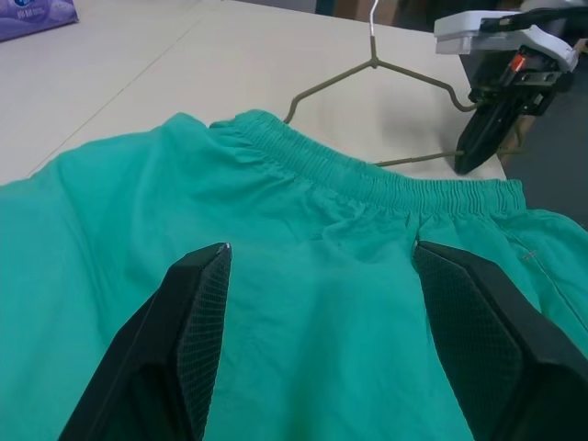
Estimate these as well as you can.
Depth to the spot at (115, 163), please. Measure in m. Close to 0.229 m.
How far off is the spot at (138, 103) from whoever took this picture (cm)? Maybe 33.6 cm.
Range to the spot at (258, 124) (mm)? It's 270 mm away.
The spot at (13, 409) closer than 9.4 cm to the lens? nope
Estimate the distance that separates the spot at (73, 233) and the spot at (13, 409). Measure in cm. ~8.9 cm
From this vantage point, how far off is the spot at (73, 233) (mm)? 196 mm.
